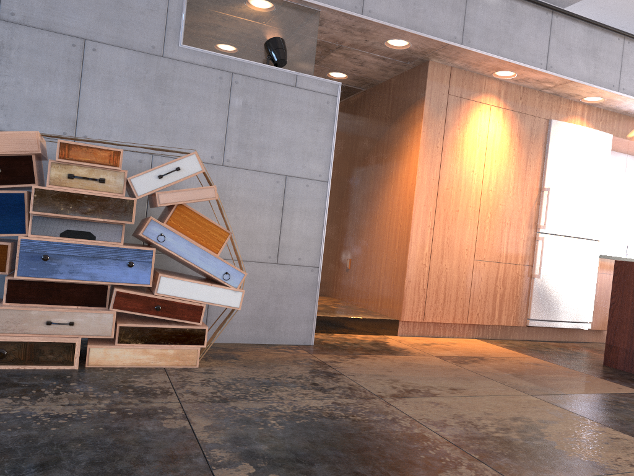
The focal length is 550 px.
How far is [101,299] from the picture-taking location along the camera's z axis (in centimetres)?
317

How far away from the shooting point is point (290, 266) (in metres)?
4.36

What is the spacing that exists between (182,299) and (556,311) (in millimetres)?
4383

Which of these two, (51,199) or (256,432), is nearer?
(256,432)

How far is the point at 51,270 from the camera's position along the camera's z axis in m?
3.01

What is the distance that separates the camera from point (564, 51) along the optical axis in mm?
5398

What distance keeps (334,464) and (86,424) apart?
103 centimetres

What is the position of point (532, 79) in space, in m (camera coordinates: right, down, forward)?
(1.95, -1.73, 5.56)

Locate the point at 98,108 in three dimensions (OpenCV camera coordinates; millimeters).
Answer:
(-1647, -965, 3735)

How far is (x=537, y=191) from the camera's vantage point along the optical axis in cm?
599

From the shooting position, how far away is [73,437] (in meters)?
2.08

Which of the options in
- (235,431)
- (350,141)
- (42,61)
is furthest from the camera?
(350,141)

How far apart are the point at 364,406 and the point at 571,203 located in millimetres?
4251

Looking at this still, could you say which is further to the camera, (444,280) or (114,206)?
(444,280)

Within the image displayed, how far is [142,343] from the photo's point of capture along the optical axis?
3.22m

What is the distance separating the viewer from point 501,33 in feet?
16.6

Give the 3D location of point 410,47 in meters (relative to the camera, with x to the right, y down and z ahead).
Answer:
(0.65, -1.87, 5.06)

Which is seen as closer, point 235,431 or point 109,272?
point 235,431

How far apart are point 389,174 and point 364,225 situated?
0.72 metres

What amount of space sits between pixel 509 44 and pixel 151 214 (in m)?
3.57

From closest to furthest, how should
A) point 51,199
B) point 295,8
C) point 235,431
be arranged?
point 235,431 → point 51,199 → point 295,8

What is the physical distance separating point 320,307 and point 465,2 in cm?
321

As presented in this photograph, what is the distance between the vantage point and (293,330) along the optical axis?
14.4ft
